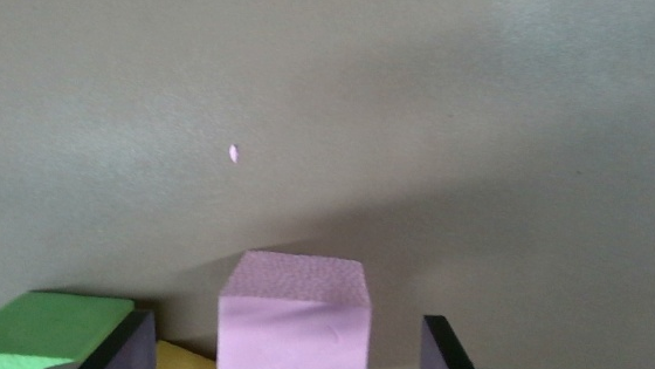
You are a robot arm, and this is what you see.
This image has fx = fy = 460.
Pulling a string tight with the green block near (x=45, y=330) as the anchor and the pink block near (x=294, y=311) as the far end, which way does it stretch in the image, left or right?
Answer:
Right
Which way would you flick the green block near (x=45, y=330), left or right from the camera's view, to widen its gap to the pink block near (x=294, y=311)?
Answer:
Left
